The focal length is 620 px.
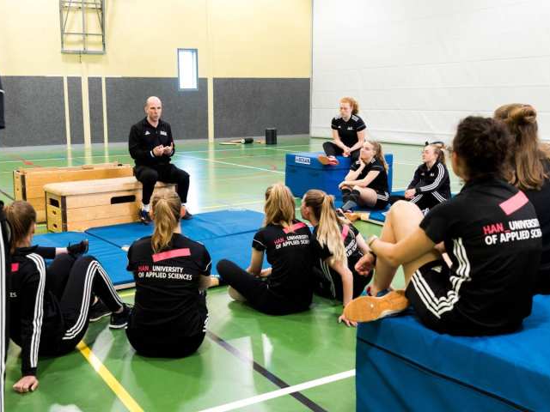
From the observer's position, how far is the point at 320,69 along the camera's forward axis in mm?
19457

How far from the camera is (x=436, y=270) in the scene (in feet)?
8.31

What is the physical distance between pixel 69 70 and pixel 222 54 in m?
4.58

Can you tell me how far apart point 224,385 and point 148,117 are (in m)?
4.59

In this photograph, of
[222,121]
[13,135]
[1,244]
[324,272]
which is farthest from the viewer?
[222,121]

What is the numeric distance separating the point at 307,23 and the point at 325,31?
2.38ft

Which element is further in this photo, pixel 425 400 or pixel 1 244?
pixel 425 400

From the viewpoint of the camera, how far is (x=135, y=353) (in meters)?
3.43

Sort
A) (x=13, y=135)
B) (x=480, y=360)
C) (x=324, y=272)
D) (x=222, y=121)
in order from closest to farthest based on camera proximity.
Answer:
(x=480, y=360) → (x=324, y=272) → (x=13, y=135) → (x=222, y=121)

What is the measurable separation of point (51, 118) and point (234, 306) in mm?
13202

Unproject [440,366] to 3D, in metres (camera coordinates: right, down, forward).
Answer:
(0.61, 0.60, 2.35)

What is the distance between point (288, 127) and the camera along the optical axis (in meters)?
20.0

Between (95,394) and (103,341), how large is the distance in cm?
68

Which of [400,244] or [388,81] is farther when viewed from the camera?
[388,81]

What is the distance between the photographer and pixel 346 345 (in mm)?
3629

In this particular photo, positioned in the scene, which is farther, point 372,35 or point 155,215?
point 372,35

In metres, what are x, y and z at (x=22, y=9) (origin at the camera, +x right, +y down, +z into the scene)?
(-6.24, -4.88, 14.81)

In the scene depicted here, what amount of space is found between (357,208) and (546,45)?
8.23m

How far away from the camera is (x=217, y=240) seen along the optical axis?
584cm

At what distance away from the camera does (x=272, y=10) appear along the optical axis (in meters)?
18.6

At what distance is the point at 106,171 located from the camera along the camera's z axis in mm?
7341

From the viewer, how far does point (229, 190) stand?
30.1ft

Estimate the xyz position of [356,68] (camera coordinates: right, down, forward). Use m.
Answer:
(2.33, -3.99, 18.09)
